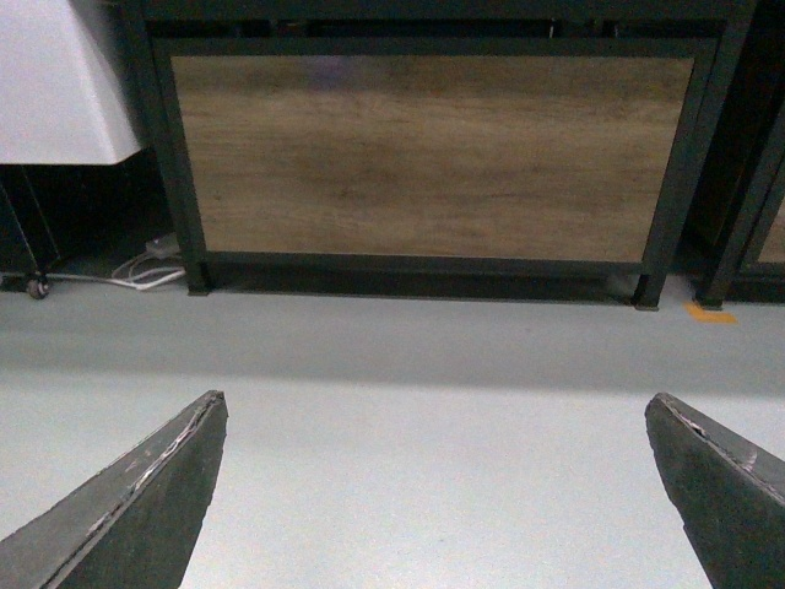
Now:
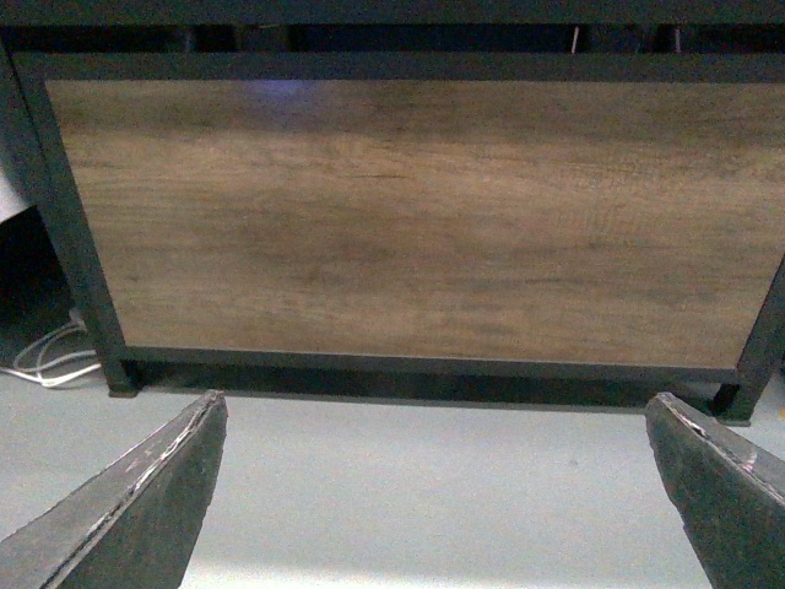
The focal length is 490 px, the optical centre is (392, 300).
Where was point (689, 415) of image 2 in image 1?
on the gripper
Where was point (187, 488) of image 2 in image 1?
on the gripper
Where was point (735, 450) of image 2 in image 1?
on the gripper
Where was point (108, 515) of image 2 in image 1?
on the gripper
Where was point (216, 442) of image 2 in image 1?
on the gripper
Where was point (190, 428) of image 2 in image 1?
on the gripper
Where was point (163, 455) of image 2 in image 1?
on the gripper
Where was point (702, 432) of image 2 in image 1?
on the gripper
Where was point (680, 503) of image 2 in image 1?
on the gripper
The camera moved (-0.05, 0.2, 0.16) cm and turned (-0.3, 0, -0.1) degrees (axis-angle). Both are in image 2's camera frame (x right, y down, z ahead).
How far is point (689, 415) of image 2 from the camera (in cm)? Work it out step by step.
In image 1: it moves with the camera, so can't triangulate
Estimated depth: about 8.9 cm
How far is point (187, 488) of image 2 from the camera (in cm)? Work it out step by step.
In image 1: it moves with the camera, so can't triangulate
Estimated depth: about 8.3 cm
